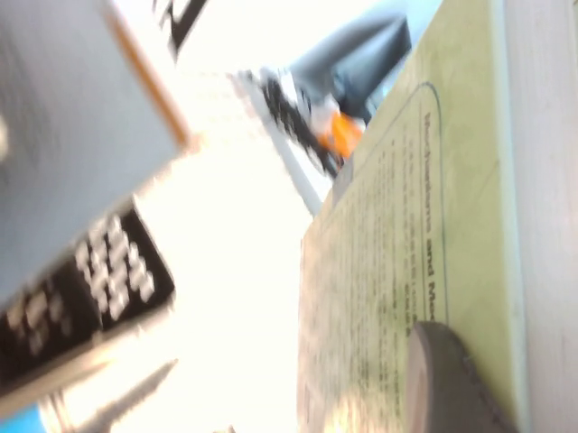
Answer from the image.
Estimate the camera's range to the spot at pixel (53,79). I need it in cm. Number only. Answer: 26.8
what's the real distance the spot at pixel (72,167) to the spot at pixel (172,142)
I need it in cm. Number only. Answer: 6.1
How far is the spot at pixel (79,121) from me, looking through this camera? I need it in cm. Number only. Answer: 26.8
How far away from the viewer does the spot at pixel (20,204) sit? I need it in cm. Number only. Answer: 29.4
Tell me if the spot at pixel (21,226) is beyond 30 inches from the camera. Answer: No
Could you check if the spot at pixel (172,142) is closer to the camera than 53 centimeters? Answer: Yes
